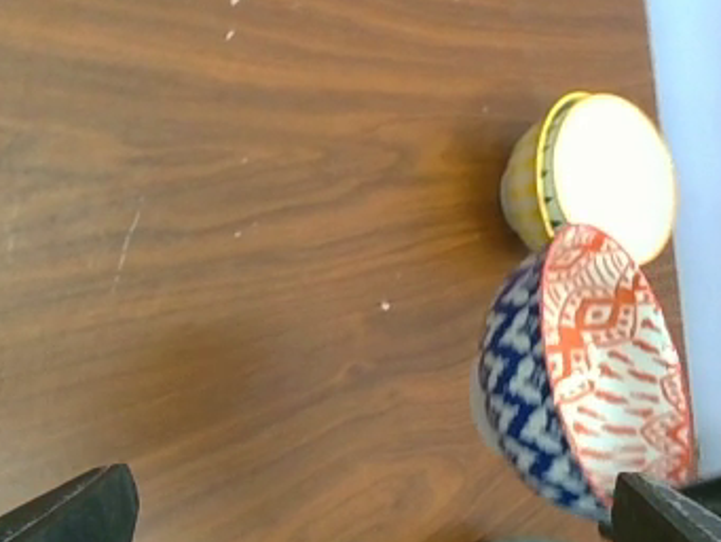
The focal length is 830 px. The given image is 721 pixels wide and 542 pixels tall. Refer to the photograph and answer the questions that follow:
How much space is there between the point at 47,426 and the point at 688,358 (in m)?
0.64

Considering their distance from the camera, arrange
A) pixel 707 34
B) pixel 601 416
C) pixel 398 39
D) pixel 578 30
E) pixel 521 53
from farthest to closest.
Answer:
pixel 707 34 > pixel 578 30 > pixel 521 53 > pixel 398 39 > pixel 601 416

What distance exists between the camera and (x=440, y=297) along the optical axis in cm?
51.0

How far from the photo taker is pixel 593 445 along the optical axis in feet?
1.13

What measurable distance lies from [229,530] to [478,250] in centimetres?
24.6

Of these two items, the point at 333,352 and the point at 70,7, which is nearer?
the point at 70,7

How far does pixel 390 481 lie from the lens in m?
0.47

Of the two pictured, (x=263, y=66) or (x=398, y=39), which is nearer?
(x=263, y=66)

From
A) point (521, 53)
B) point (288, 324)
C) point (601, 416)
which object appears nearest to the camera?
point (601, 416)

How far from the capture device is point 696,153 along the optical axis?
77.0 cm

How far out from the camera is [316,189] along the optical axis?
0.45 m

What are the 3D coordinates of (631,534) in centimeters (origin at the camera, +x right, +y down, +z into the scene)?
(4.5, 4.3, 13.0)

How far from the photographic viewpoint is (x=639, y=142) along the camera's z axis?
53.5cm

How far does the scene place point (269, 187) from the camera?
42.9 cm

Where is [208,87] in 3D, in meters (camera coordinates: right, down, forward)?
(-0.072, -0.087, 0.410)

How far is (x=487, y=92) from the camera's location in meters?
0.56

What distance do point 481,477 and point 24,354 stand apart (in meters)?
0.30

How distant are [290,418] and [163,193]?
0.13 metres

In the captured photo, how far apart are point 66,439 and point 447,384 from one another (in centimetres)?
23.9

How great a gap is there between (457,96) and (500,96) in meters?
0.04

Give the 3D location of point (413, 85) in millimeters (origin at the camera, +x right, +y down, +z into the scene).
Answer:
(33, -111, 510)

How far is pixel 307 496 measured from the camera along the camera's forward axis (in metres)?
0.42
